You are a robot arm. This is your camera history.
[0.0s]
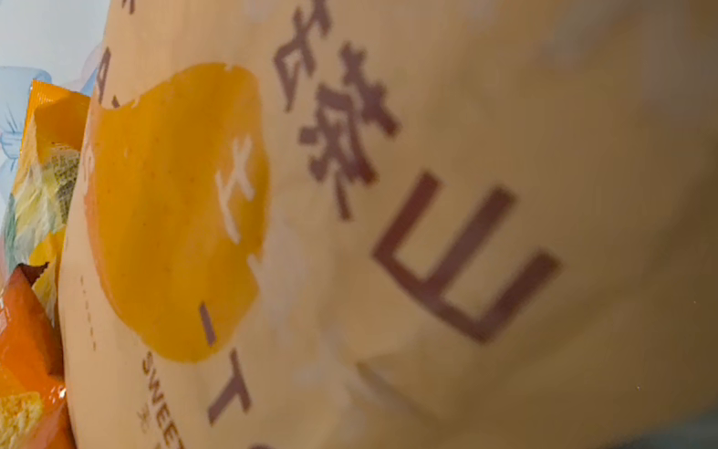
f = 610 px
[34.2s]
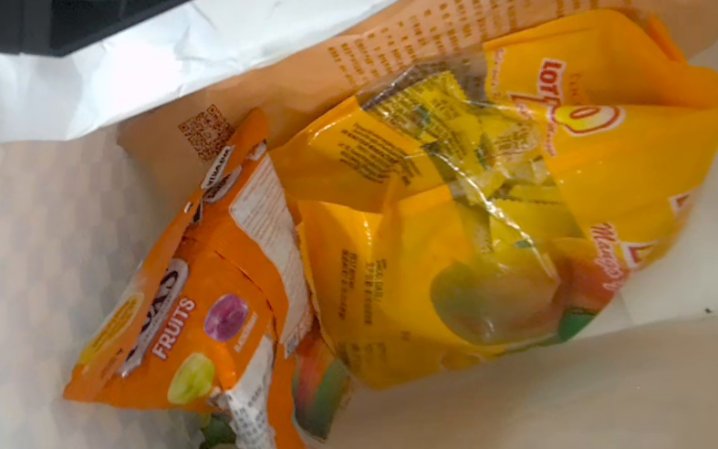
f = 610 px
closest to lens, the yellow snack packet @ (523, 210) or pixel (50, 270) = pixel (50, 270)
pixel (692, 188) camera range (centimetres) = 26.5
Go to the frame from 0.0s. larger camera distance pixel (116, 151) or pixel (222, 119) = pixel (116, 151)
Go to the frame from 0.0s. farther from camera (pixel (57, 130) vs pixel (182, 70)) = pixel (57, 130)
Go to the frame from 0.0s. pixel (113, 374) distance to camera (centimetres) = 12.7
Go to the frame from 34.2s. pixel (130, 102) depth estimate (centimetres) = 12.9
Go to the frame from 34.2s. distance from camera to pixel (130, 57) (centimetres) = 12.4
